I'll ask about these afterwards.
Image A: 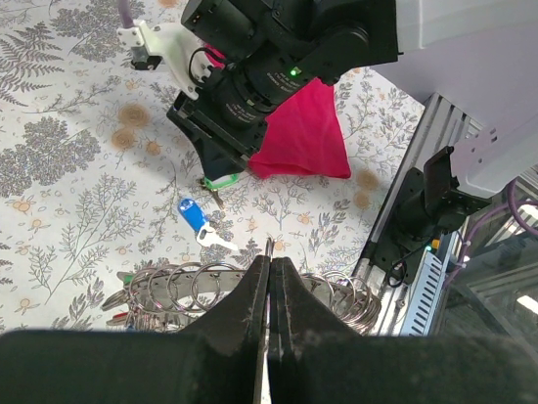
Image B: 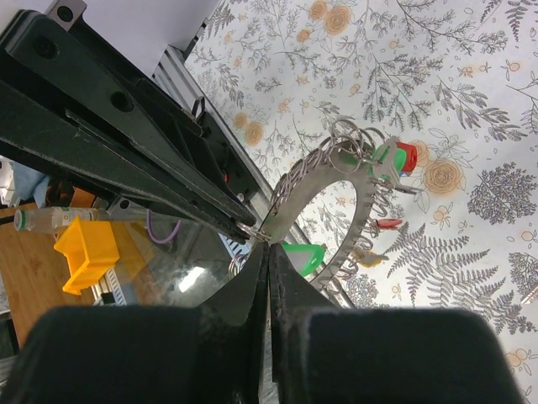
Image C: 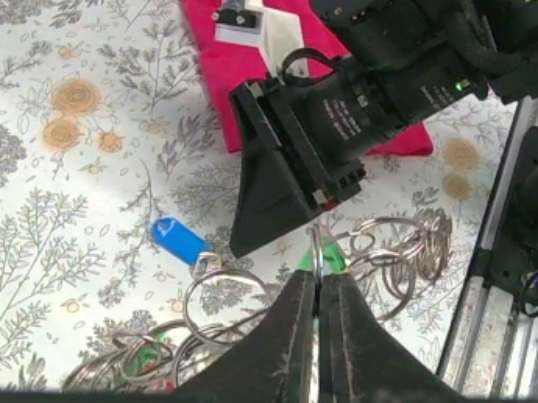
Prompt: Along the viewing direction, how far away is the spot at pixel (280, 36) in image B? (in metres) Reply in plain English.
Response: The spot at pixel (280, 36) in image B is at a depth of 0.513 m.

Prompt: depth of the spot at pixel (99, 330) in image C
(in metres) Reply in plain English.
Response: The camera is separated from the spot at pixel (99, 330) in image C by 0.434 m.

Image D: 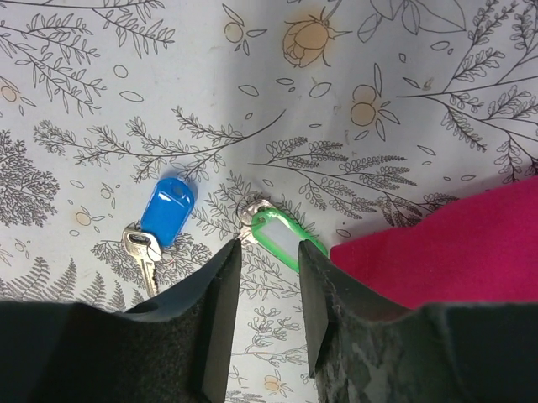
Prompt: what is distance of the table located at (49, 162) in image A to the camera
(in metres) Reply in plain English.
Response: Looking through the camera, the table located at (49, 162) in image A is about 0.458 m away.

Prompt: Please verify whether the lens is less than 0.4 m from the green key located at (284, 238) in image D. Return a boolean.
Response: true

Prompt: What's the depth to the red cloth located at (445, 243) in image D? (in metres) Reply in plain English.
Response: The camera's distance to the red cloth located at (445, 243) in image D comes out to 0.143 m.

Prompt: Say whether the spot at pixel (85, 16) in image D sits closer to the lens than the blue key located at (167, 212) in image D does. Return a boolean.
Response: true

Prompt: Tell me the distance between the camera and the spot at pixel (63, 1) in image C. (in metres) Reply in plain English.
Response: The spot at pixel (63, 1) in image C has a depth from the camera of 0.594 m.

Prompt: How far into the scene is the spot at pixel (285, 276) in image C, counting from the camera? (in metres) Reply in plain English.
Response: The z-distance from the camera to the spot at pixel (285, 276) in image C is 0.481 m.

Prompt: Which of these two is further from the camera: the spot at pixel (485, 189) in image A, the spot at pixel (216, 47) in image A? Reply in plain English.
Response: Of the spot at pixel (485, 189) in image A and the spot at pixel (216, 47) in image A, the more distant from the viewpoint is the spot at pixel (485, 189) in image A.

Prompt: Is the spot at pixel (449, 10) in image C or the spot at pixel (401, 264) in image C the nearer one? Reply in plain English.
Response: Of the spot at pixel (401, 264) in image C and the spot at pixel (449, 10) in image C, the one nearer the lens is the spot at pixel (449, 10) in image C.

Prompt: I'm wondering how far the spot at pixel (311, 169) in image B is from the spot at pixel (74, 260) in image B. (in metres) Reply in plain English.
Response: From the spot at pixel (74, 260) in image B to the spot at pixel (311, 169) in image B it is 0.843 m.

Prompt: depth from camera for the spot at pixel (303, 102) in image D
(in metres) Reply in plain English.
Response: From the lens, the spot at pixel (303, 102) in image D is about 0.143 m away.

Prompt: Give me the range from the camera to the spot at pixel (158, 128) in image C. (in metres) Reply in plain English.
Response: The z-distance from the camera to the spot at pixel (158, 128) in image C is 0.534 m.

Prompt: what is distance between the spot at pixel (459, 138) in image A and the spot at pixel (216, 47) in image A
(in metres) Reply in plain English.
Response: From the spot at pixel (459, 138) in image A to the spot at pixel (216, 47) in image A it is 0.566 m.

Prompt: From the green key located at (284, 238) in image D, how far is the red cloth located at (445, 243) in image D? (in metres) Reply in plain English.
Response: The red cloth located at (445, 243) in image D lies at a distance from the green key located at (284, 238) in image D of about 0.077 m.

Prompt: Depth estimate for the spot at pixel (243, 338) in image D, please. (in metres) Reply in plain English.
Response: The depth of the spot at pixel (243, 338) in image D is 0.219 m.

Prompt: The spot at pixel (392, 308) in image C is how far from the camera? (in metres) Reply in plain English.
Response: The camera's distance to the spot at pixel (392, 308) in image C comes out to 0.480 m.

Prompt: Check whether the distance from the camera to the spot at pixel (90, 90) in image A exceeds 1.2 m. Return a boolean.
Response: false

